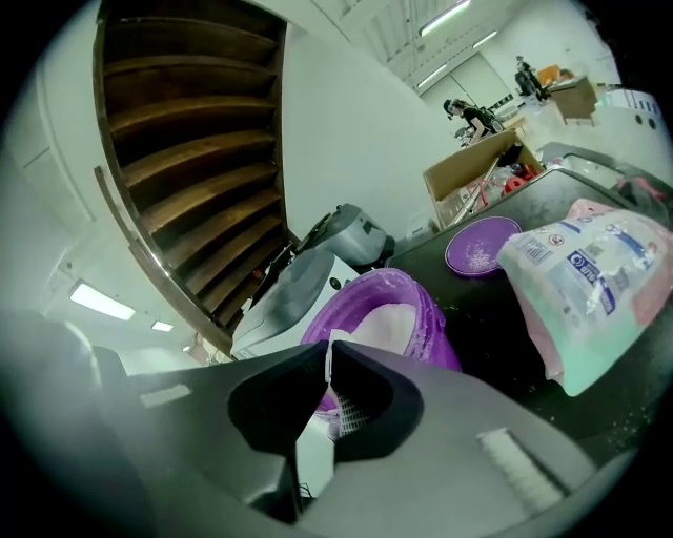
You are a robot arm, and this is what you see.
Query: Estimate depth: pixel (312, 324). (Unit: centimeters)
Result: 22.3 cm
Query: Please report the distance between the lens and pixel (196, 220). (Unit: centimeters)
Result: 85.3 cm
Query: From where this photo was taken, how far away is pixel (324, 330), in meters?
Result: 0.224 m
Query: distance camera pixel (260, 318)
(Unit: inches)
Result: 17.6 in
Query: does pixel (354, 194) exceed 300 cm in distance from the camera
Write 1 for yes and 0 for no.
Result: 0
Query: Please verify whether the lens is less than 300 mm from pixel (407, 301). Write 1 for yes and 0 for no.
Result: 1
